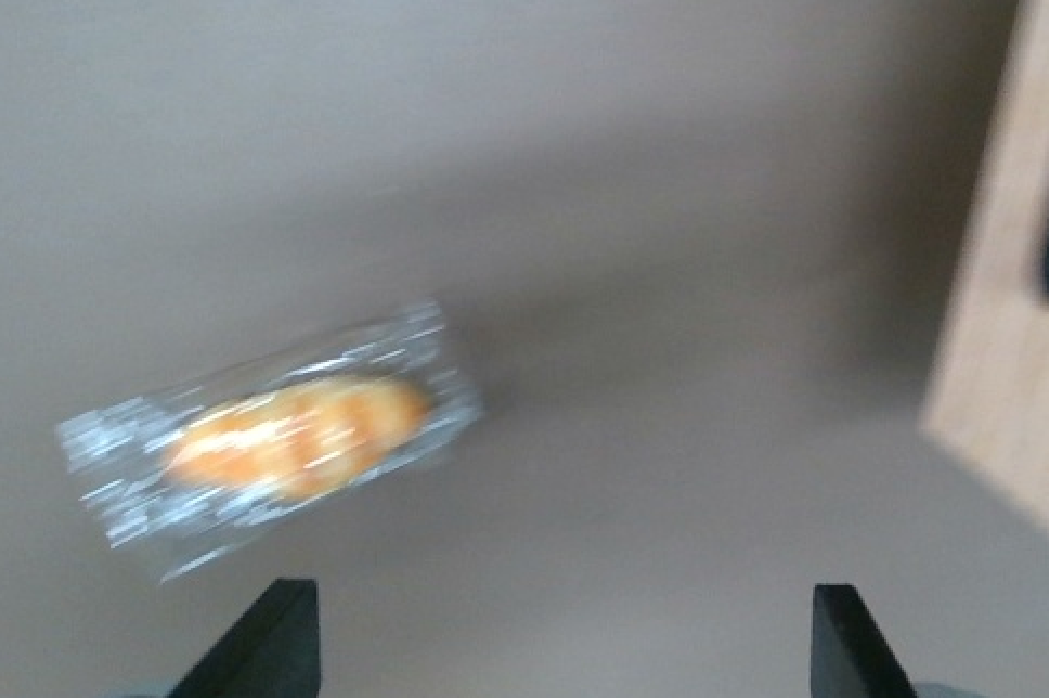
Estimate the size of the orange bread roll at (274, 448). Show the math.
True size ≈ 14.6 cm
Edge pixels: (171, 476), (427, 408)
Size in pixels = √((427 - 171)² + (476 - 408)²) = 265 px
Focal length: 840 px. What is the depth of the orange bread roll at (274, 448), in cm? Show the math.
Distance = focal length · true size / size in pixels = 840 · 14.6 / 265 = 46.3 cm
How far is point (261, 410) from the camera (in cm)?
47.0
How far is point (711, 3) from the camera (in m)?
0.482
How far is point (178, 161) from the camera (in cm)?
44.1
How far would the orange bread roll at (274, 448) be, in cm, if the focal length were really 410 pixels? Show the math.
Distance = focal length · true size / size in pixels = 410 · 14.6 / 265 = 22.6 cm
